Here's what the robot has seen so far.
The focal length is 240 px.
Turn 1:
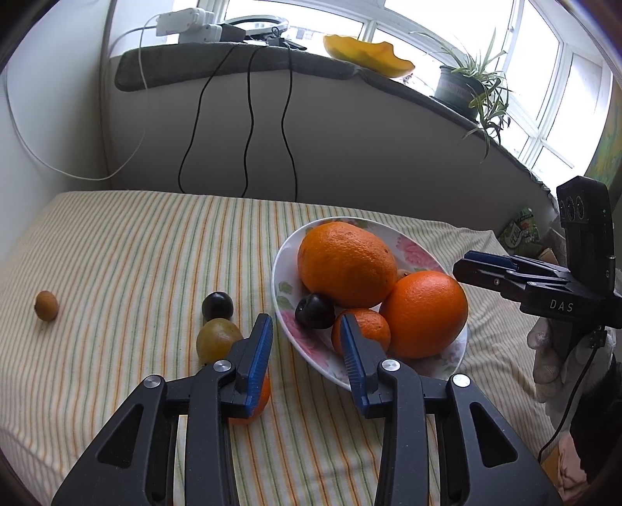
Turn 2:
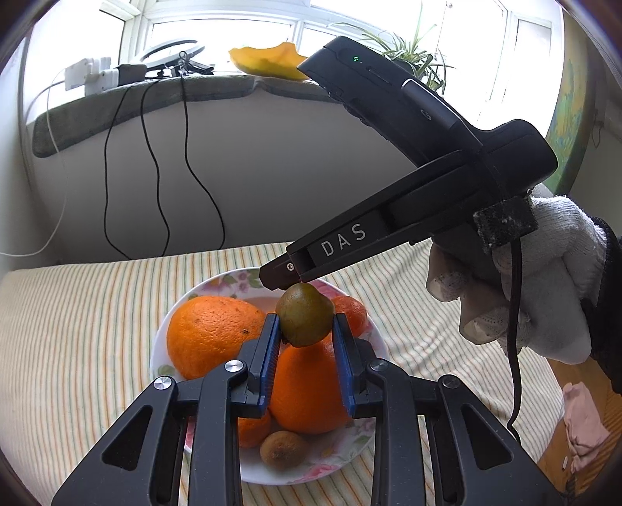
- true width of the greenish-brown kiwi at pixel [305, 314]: 29 mm
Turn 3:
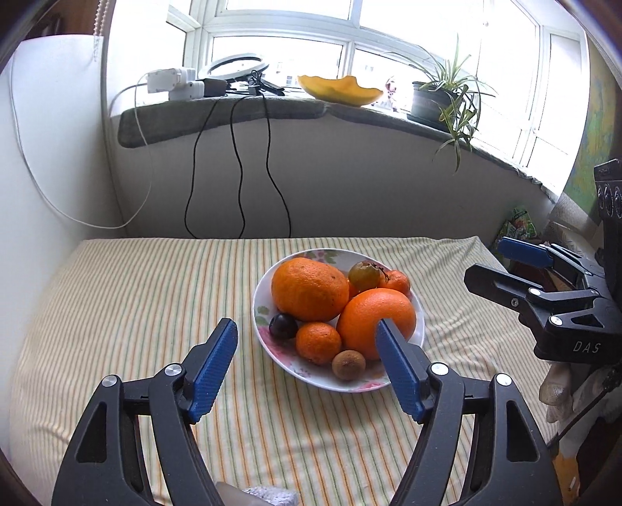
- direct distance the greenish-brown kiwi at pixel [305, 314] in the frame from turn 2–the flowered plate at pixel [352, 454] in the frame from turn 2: 102 mm
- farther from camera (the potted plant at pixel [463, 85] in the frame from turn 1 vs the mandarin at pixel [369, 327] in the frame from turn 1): The potted plant
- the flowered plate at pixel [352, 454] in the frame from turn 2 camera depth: 112 mm
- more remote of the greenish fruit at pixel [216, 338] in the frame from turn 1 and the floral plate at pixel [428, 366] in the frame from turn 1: The floral plate
